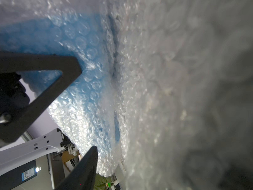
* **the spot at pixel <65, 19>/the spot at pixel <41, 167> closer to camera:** spot at pixel <65, 19>
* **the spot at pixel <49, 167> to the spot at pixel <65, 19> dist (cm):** 102
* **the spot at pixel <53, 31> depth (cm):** 8
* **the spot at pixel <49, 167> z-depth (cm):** 77
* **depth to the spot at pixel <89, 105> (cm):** 11
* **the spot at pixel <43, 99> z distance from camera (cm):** 9
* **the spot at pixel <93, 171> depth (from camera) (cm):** 9
